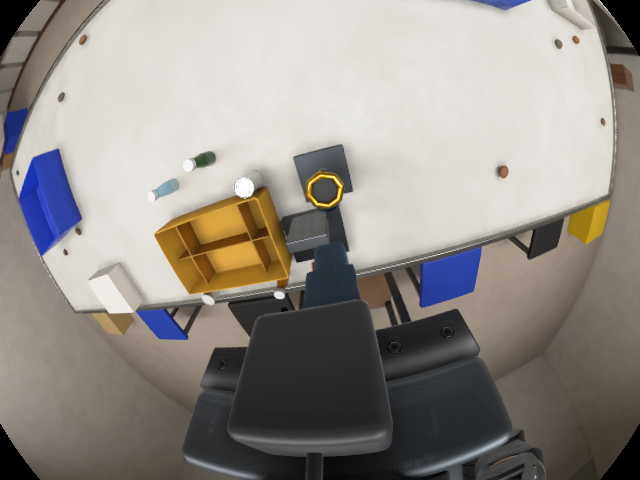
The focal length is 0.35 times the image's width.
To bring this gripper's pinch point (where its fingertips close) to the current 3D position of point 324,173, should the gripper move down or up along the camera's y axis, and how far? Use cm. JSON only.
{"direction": "up", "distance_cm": 14.5}

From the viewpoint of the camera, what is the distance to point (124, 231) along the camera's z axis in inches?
27.91

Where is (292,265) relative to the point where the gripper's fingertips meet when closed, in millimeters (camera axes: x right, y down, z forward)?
(-106, 75, 615)

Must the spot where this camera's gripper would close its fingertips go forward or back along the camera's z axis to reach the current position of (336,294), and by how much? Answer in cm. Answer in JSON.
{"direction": "back", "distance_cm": 5.4}

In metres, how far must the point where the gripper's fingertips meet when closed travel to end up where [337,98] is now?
0.537

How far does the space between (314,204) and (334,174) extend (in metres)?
0.075

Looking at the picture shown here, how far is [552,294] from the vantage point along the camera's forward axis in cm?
204.8

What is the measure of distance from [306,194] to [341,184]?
0.242ft

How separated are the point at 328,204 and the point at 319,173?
68mm

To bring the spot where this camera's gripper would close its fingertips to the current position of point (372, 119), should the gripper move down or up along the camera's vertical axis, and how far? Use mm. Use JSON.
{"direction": "up", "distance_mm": 348}

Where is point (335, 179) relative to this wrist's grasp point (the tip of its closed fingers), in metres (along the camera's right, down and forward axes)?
(0.021, -0.134, 0.271)

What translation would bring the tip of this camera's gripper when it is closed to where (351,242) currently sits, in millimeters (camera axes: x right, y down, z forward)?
(94, -6, 570)

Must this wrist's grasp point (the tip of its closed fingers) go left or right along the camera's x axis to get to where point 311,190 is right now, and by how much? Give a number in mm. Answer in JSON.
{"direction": "left", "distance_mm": 26}

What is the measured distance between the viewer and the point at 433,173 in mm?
610

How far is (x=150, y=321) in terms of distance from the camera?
1504 mm

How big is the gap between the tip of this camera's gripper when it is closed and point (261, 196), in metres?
0.456

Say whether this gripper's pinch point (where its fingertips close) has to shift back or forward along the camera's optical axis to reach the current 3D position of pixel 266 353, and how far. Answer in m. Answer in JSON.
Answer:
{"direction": "back", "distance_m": 0.112}

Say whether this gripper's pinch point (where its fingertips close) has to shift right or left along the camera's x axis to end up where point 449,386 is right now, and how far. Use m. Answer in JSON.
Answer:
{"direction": "right", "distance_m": 0.025}

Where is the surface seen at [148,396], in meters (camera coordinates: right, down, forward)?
(-4.180, 3.814, 3.286)

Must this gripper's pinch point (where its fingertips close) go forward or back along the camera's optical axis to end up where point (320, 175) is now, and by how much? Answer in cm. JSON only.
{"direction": "forward", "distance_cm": 26.8}
